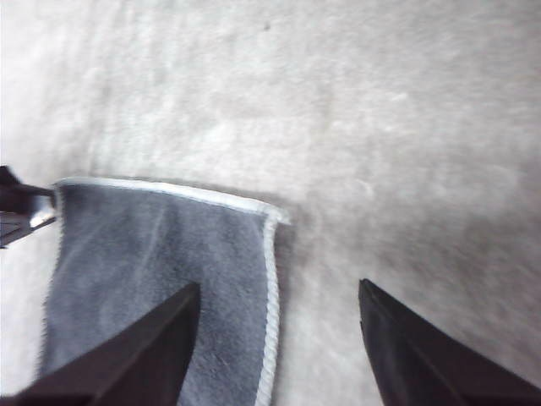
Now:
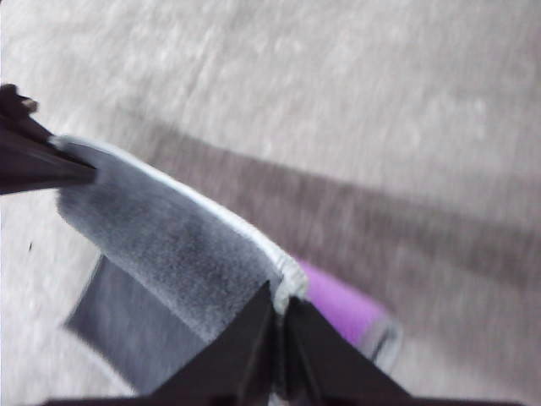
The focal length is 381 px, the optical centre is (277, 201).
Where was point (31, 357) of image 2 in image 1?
out of view
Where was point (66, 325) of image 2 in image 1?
out of view
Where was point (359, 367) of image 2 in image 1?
on the gripper
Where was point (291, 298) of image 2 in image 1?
on the gripper
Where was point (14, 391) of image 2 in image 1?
out of view
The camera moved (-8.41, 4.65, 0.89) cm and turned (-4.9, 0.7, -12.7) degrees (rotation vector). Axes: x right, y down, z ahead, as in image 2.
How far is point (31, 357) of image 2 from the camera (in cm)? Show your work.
Match in image 1: out of view, so can't triangulate
Estimated depth ~ 34.0 cm
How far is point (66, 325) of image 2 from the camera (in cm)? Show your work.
Match in image 1: out of view, so can't triangulate
Estimated depth ~ 31.4 cm
